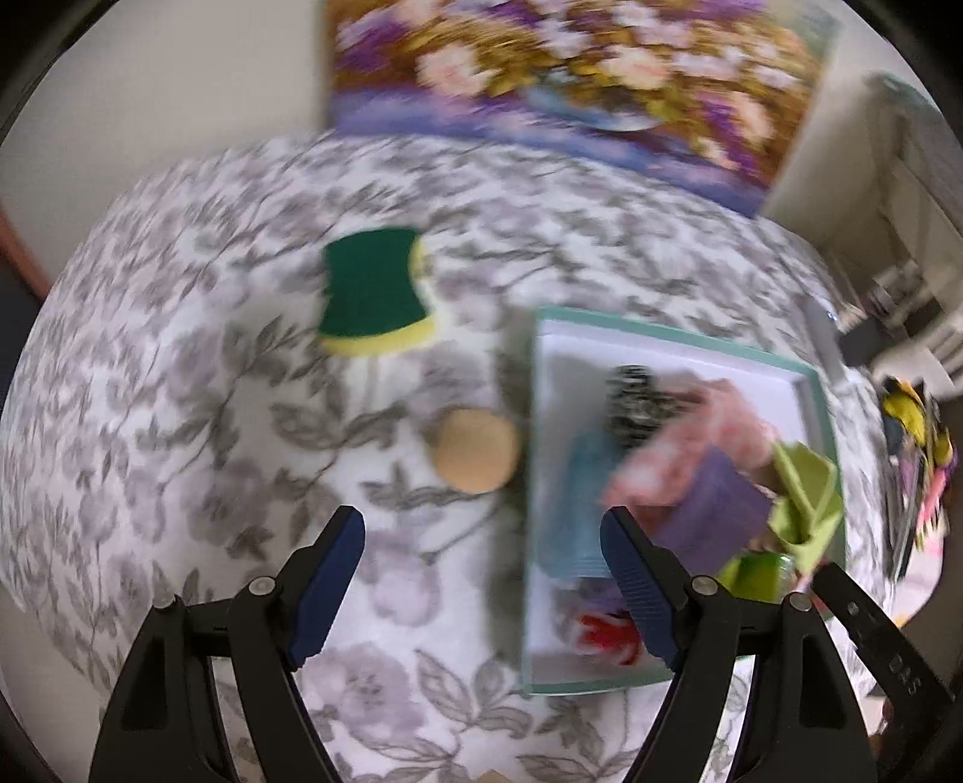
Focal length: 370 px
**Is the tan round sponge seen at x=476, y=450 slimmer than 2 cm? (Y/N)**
N.

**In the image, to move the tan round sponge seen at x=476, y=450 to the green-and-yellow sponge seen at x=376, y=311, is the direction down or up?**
up

